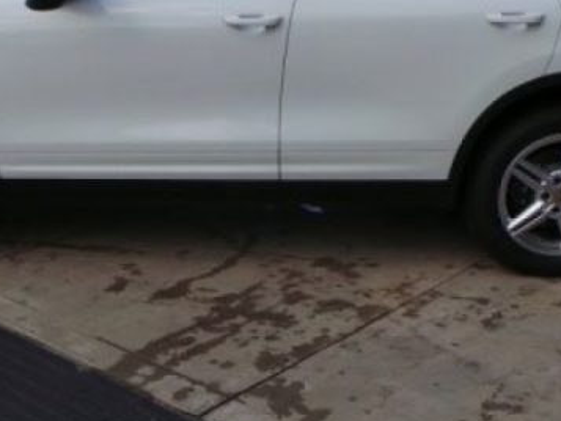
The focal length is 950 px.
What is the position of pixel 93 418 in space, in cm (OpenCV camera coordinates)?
(-61, 68, 303)

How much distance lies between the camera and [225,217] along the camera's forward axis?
200 inches

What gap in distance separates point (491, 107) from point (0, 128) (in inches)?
82.1

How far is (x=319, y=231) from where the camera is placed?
16.1 feet

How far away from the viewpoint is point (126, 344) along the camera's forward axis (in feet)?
11.7

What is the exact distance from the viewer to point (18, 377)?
3.29 m

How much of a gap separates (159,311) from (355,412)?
3.53 feet

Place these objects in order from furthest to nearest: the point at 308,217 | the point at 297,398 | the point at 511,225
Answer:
the point at 308,217, the point at 511,225, the point at 297,398

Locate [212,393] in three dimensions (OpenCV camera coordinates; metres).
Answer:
(-0.23, 0.63, 3.22)

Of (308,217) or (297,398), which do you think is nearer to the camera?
(297,398)

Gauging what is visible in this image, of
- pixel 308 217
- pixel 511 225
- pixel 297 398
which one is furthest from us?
pixel 308 217

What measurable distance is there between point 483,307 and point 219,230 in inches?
58.8

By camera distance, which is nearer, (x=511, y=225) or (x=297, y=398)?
(x=297, y=398)

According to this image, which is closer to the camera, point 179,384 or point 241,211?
point 179,384

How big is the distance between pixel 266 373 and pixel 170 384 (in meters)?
0.35

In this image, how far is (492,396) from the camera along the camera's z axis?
3259mm

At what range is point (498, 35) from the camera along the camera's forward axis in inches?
157

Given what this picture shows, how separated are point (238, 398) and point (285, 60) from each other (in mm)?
1489

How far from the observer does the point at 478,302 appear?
13.3ft

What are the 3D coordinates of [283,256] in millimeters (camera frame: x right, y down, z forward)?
(13, 223, 4530)

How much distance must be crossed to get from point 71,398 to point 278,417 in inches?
28.0

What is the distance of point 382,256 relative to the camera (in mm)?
4565

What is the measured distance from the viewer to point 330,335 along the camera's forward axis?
3.69m
